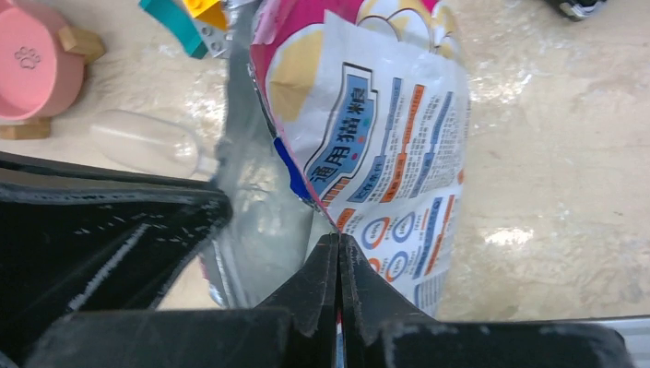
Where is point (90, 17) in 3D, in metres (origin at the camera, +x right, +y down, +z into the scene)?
(-0.258, -0.183, 0.455)

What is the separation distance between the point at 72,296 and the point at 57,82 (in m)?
0.392

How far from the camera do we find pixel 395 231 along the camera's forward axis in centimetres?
26.4

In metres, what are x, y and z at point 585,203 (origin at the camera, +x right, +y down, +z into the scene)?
(0.268, 0.020, 0.396)

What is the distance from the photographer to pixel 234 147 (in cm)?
14.8

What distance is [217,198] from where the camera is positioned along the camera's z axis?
0.487ft

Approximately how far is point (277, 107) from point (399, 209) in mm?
139

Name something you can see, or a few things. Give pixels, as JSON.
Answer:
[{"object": "back panel", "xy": [387, 145]}]

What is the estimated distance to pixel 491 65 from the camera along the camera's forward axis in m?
0.390

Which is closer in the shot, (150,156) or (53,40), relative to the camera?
(53,40)

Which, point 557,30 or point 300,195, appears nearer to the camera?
point 300,195

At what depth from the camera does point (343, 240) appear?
0.474 feet

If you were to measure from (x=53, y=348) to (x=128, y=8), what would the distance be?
498mm

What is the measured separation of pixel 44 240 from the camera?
10.7 centimetres

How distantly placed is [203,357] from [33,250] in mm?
98

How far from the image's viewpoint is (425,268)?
1.017 feet

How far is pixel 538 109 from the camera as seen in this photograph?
1.276 ft

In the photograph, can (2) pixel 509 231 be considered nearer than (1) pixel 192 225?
No
